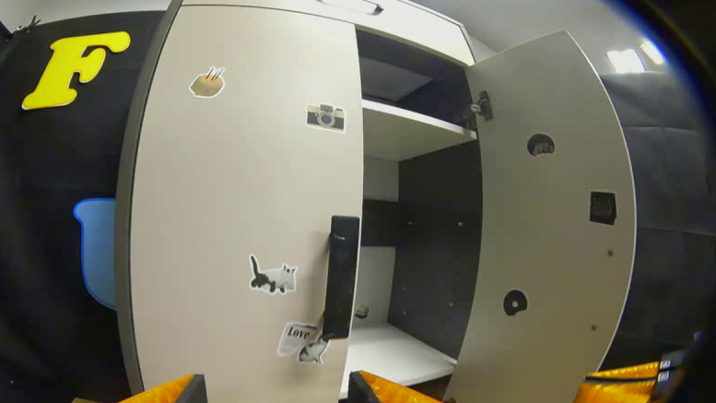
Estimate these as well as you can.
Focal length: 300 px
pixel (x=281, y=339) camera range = 28.5cm
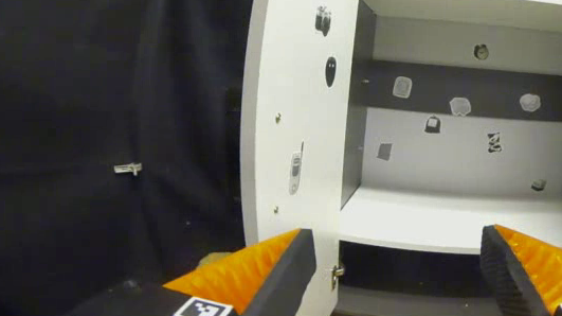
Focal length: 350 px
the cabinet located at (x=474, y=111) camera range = 65.5cm
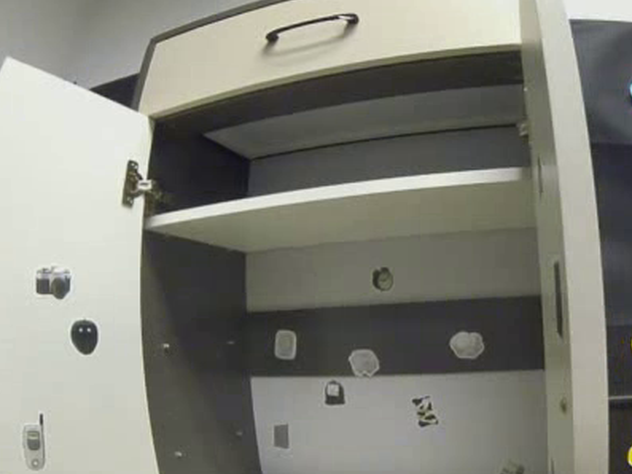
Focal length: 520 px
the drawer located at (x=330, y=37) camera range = 59.5cm
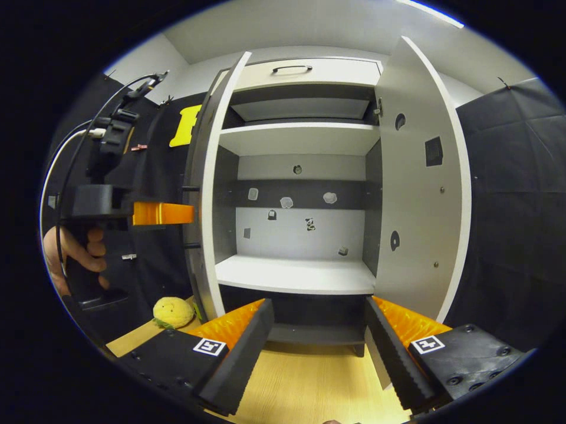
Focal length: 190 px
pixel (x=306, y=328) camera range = 47.7cm
